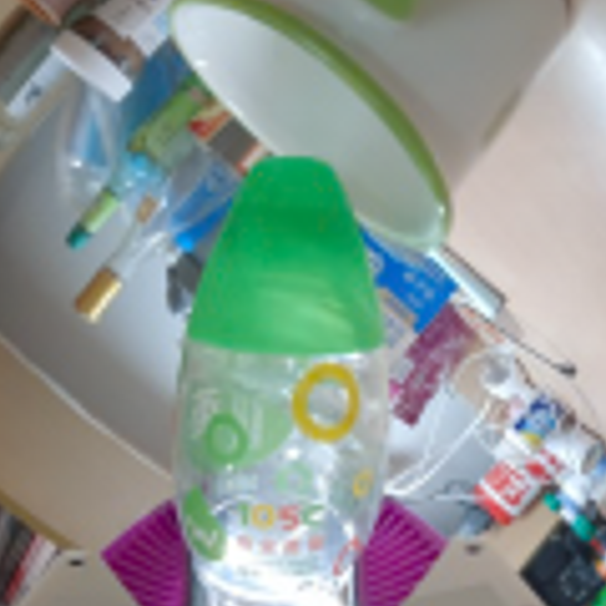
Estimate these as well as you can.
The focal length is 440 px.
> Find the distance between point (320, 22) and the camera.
about 6.8 centimeters
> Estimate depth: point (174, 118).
about 39.3 centimeters
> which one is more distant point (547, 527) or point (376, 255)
point (547, 527)
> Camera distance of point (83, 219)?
about 40.5 centimeters
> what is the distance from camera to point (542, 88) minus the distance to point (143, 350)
about -53.3 centimeters
